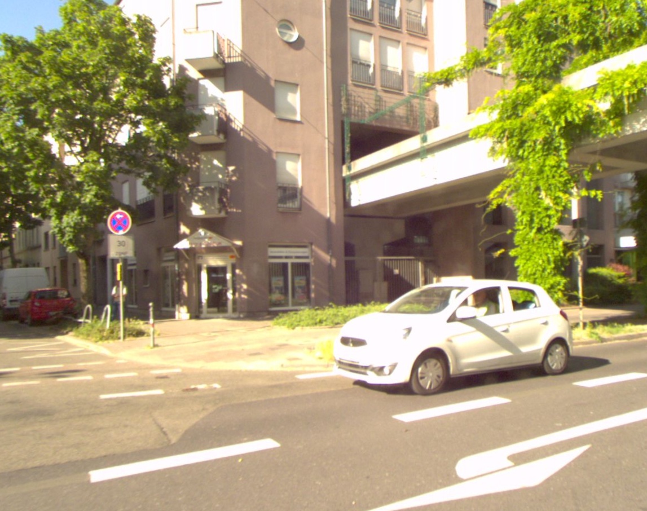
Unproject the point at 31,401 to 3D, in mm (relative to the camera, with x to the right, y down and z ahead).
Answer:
(-4113, 2065, 7317)

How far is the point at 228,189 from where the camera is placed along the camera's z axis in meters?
19.6

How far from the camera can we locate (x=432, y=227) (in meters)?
28.3

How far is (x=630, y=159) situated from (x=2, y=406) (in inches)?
595

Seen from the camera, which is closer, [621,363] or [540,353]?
[540,353]

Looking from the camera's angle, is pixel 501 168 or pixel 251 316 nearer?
pixel 501 168

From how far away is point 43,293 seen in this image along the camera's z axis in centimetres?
2031

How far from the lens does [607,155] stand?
41.0 feet

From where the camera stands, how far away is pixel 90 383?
869 centimetres

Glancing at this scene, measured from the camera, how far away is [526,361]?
7117 mm

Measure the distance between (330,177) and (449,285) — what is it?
722 cm

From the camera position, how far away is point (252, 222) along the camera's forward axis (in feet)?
63.8

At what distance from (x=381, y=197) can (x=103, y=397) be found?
556 inches

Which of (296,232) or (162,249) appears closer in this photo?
(296,232)

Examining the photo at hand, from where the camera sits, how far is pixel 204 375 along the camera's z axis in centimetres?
921

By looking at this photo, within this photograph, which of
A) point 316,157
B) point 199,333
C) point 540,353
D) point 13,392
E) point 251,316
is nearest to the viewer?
point 540,353

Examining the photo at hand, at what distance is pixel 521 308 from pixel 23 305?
20476 mm

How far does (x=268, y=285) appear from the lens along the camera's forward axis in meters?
19.6

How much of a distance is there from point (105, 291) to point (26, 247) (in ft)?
85.9

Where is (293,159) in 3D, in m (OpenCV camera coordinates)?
(-1.17, -3.75, 20.43)

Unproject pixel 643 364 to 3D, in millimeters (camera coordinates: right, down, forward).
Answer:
(6232, 2114, 9708)

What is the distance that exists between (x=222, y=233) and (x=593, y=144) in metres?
12.8

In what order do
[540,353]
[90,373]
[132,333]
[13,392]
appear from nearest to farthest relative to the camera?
[540,353] → [13,392] → [90,373] → [132,333]
